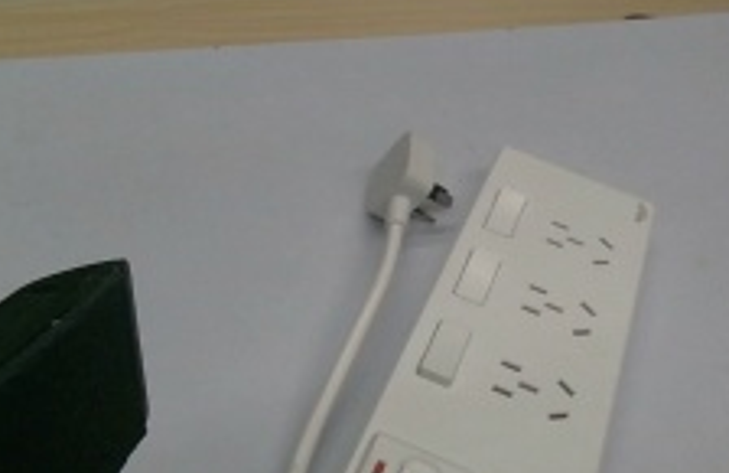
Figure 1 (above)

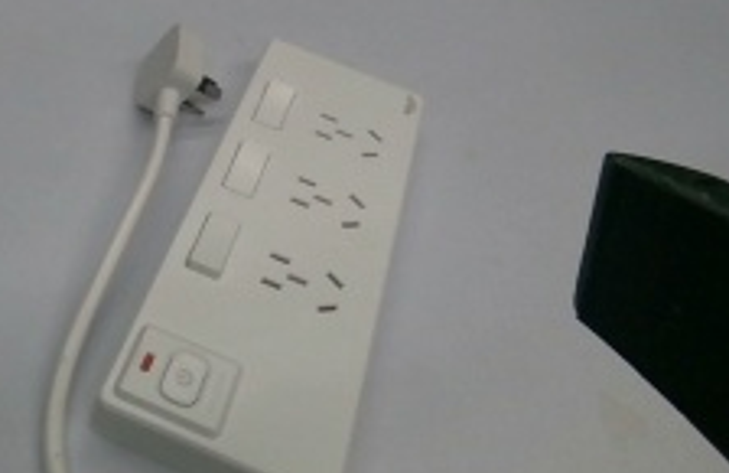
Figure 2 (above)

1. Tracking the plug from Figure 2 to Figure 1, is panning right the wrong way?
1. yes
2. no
2. no
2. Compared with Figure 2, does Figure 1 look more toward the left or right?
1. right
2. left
2. left
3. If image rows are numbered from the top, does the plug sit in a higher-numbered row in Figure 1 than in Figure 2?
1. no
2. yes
2. yes
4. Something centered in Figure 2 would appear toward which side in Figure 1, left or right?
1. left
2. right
2. right
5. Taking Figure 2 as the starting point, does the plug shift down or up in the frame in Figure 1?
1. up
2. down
2. down
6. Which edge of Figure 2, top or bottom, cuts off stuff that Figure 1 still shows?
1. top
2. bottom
1. top
